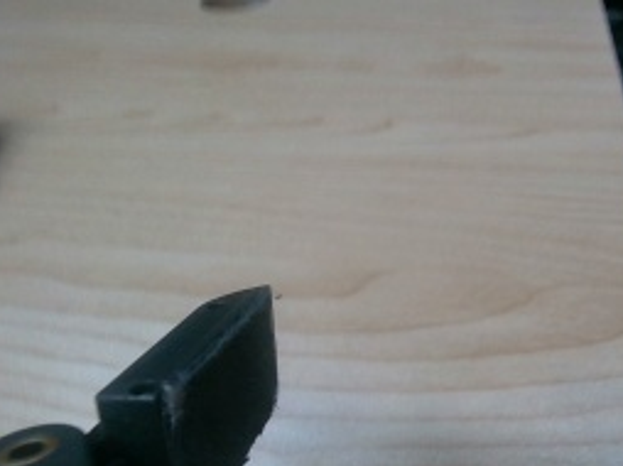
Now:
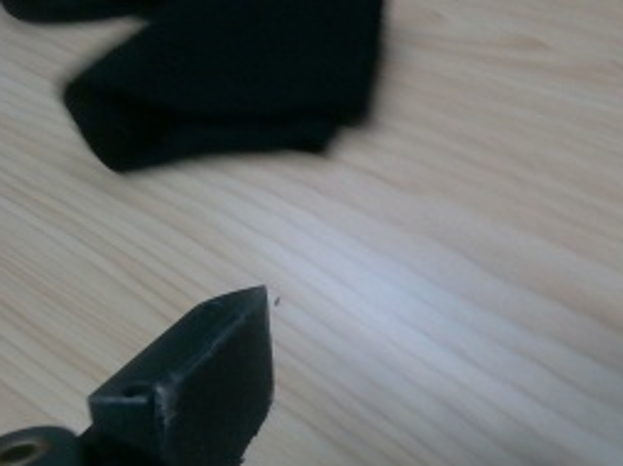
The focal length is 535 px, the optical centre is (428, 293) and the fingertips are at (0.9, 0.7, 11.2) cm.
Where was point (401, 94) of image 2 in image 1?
[9, 170]
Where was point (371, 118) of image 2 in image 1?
out of view
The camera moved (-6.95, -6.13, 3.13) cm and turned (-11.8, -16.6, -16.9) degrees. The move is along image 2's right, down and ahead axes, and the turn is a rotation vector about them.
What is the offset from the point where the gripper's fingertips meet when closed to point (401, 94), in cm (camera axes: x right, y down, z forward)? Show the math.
Same point in image 1: (9, 170)
Lens distortion: small
Corrected for the turn = (9, 170) rotated by (11.8, 16.6, 16.9) degrees = (255, -14)
Shift in x = 255 − 401 = -146 px
Pixels from centre = 255 − 428 = -173 px
Depth = (focal length × move right − pixels from centre × move ahead) / shift = (535 × (-6.95) − (-173) × 3.13) / (-146) = (-3718.25 − (-541.49)) / (-146) = -3176.76 / (-146) = 21.8 cm
Right of the camera = (x − centre x) × depth / focal length = (401 − 428) × 21.8 / 535 = -1.1 cm
Down from the camera = (y − centre y) × depth / focal length = (94 − 293) × 21.8 / 535 = -8.1 cm
From the fingertips = (right, down, depth) − fingertips = (-1.1, -8.1, 21.8) − (0.9, 0.7, 11.2) = (-2.0, -8.8, 10.6) cm
Between the fingers? no
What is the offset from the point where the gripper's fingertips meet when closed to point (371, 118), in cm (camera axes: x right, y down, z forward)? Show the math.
Same point in image 1: out of view, so can't triangulate
Estimated depth ≈ 20.5 cm
Right of the camera = (x − centre x) × depth / focal length = (371 − 428) × 20.5 / 535 = -2.2 cm
Down from the camera = (y − centre y) × depth / focal length = (118 − 293) × 20.5 / 535 = -6.7 cm
From the fingertips = (right, down, depth) − fingertips = (-2.2, -6.7, 20.5) − (0.9, 0.7, 11.2) = (-3.1, -7.4, 9.3) cm
Between the fingers? no
